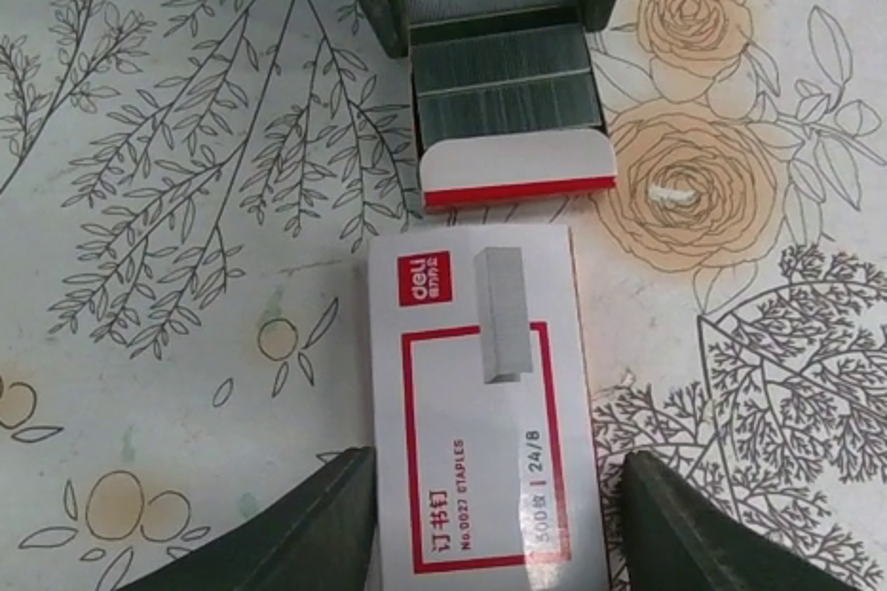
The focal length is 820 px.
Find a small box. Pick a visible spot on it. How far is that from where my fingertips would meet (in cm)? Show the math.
Where the fingertips would meet: pixel (500, 465), depth ≈ 14.9 cm
Small box: pixel (483, 428), depth ≈ 14.1 cm
Ahead = object depth - fingertip depth = 14.1 - 14.9 = -0.8 cm
Right of the fingertips ≈ -0.3 cm
Down from the fingertips ≈ -0.7 cm
Distance = √(ahead² + right² + down²) = √((-0.8)² + (-0.3)² + (-0.7)²) = 1.1 cm
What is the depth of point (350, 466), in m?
0.135
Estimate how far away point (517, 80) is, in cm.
16.6
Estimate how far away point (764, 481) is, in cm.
15.3
